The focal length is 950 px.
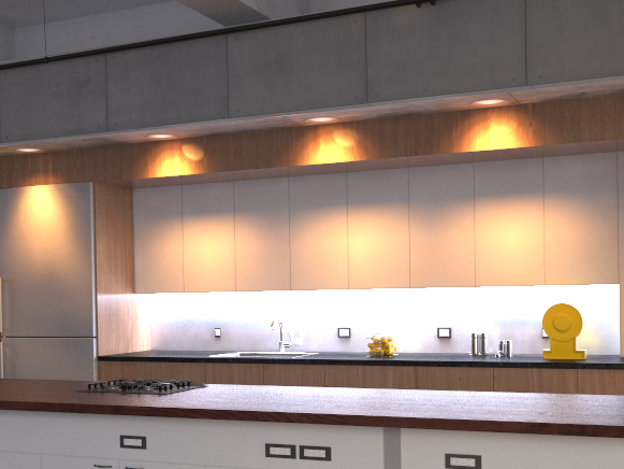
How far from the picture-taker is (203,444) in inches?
186

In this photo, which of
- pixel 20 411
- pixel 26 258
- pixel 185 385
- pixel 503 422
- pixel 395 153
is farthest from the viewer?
pixel 26 258

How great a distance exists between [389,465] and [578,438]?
0.85 metres

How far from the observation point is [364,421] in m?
4.29

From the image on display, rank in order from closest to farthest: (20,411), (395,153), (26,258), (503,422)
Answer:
(503,422) < (20,411) < (395,153) < (26,258)

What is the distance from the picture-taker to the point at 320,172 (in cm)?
734

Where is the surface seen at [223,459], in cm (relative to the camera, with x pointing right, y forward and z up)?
(-44, 469, -113)

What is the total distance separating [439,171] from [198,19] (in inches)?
95.9

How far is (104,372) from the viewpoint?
7.48 meters

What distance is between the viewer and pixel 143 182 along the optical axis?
7680 mm

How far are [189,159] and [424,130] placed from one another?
184 cm

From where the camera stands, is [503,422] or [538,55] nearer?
[503,422]

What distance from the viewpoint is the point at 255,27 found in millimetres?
6439

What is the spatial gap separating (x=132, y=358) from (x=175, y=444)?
105 inches

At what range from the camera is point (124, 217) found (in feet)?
26.1

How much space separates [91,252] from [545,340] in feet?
11.7

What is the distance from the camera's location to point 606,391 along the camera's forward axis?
6.03 metres

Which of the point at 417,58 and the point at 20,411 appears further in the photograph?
the point at 417,58

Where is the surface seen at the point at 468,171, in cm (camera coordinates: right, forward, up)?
(113, 700, 45)

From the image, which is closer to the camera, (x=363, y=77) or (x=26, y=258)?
(x=363, y=77)

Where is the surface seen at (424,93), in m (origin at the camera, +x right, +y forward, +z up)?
(0.70, 6.07, 0.88)

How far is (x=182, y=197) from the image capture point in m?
7.91

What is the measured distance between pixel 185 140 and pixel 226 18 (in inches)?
38.9
